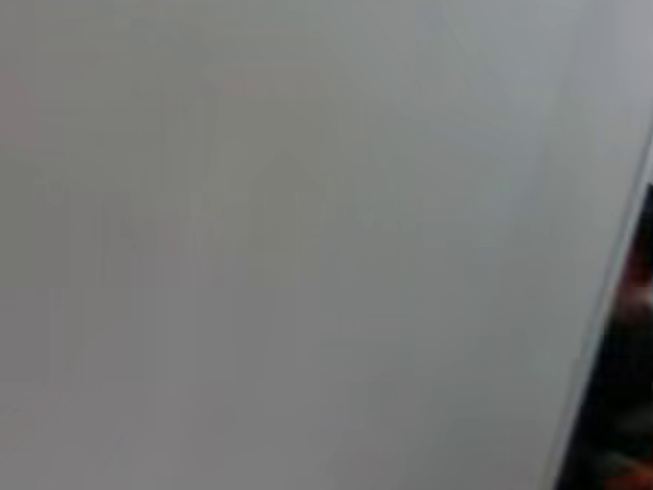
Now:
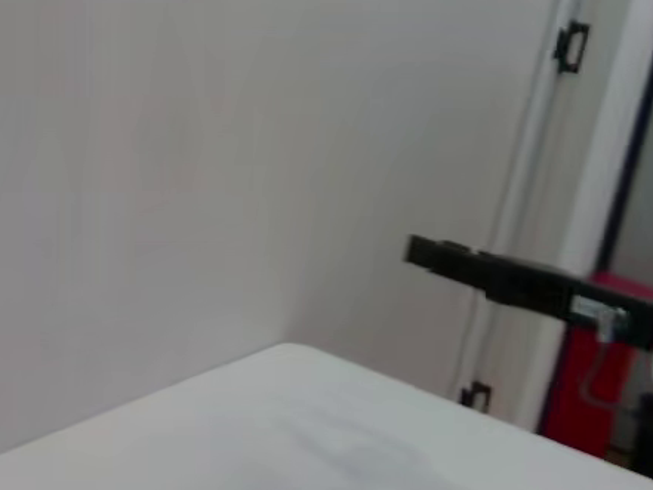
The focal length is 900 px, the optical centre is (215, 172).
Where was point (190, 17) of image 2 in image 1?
[258, 332]
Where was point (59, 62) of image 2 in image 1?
[146, 363]
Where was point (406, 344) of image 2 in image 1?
out of view
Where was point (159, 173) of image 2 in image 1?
[214, 473]
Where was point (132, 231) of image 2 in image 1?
out of view
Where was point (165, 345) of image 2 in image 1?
out of view
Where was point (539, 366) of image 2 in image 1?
out of view
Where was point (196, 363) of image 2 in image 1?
out of view
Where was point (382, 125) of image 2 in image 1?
[426, 448]
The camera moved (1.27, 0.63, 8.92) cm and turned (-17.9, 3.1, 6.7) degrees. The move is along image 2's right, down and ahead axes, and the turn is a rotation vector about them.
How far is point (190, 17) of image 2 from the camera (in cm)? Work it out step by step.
In image 1: (258, 332)
Lens distortion: small
Without the rotation = (258, 332) rotated by (17.9, -3.1, -6.7) degrees = (211, 46)
Shift in y = 46 − 17 = 29 px
Pixels from centre = 46 − 172 = -126 px
Depth = (focal length × move down − pixels from centre × move ahead) ÷ shift = (900 × 0.63 − (-126) × 8.92) ÷ 29 = (567 − (-1123.92)) ÷ 29 = 1690.92 ÷ 29 = 58.3 cm
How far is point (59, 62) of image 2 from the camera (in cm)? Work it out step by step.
In image 1: (146, 363)
Lens distortion: small
Without the rotation = (146, 363) rotated by (17.9, -3.1, -6.7) degrees = (104, 89)
Shift in x = 104 − 59 = 45 px
Pixels from centre = 104 − 215 = -111 px
Depth = (focal length × move right − pixels from centre × move ahead) ÷ shift = (900 × 1.27 − (-111) × 8.92) ÷ 45 = (1143 − (-990.12)) ÷ 45 = 2133.12 ÷ 45 = 47.4 cm
